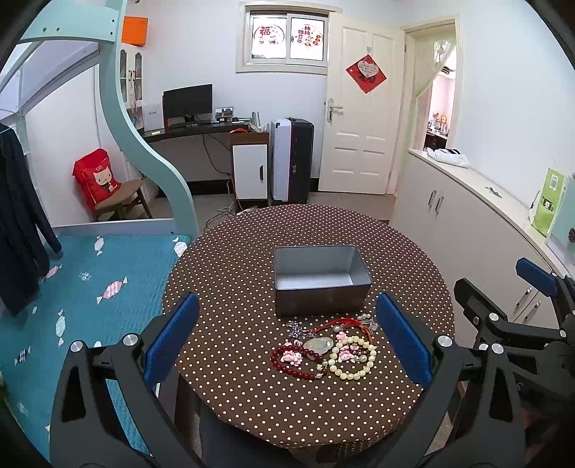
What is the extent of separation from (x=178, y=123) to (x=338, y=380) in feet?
7.694

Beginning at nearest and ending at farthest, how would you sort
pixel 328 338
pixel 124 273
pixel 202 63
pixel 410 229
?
pixel 328 338, pixel 124 273, pixel 410 229, pixel 202 63

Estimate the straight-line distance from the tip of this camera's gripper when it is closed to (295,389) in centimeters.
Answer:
19.4

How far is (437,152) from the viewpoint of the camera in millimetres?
1054

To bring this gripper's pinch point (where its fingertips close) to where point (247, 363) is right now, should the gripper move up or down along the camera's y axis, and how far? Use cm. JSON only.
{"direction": "down", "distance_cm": 14.3}

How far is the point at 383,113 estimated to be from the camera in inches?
75.16

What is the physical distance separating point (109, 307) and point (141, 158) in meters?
0.578

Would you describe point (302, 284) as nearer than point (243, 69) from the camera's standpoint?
Yes

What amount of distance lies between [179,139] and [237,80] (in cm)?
86.0

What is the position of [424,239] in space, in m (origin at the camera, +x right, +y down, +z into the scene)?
(0.814, 0.041, 1.129)

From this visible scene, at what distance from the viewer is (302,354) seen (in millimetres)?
274

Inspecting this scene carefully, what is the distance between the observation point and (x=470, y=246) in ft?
2.526

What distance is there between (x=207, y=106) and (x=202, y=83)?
0.268m

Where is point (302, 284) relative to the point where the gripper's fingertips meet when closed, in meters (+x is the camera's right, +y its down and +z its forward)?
(0.026, 0.058, 0.254)

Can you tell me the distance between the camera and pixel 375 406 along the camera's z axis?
201mm

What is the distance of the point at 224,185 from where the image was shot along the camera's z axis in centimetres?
232.6

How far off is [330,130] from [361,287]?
2058 millimetres

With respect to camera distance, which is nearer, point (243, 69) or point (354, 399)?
point (354, 399)

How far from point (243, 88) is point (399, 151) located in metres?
1.792

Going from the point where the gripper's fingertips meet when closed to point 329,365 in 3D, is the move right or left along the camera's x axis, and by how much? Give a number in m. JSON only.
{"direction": "right", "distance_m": 0.057}

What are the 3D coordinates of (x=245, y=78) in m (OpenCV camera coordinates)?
(-0.410, -1.484, 1.728)

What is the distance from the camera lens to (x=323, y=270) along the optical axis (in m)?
0.401

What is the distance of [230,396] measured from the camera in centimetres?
21.6

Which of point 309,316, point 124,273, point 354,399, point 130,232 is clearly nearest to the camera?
point 354,399

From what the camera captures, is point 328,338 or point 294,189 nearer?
point 328,338

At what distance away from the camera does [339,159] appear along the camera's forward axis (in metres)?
2.198

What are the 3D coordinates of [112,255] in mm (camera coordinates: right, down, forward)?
(-807, 108, 777)
